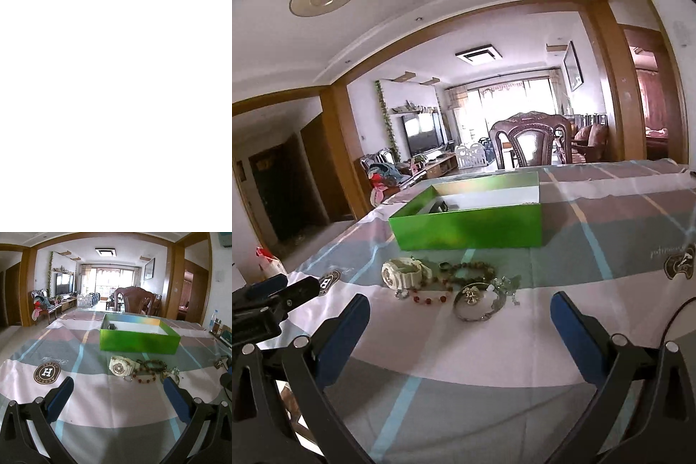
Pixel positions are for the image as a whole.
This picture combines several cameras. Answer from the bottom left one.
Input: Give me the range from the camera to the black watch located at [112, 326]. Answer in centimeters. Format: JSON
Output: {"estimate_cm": 45.4}
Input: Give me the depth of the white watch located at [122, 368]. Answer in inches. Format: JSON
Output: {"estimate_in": 10.0}
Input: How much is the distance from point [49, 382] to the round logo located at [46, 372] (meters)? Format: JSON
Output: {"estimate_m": 0.036}
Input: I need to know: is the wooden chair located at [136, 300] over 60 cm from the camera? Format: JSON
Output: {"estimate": true}
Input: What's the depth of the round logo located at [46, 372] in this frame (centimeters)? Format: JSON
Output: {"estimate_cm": 24.0}
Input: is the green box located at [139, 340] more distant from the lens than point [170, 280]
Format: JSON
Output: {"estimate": false}
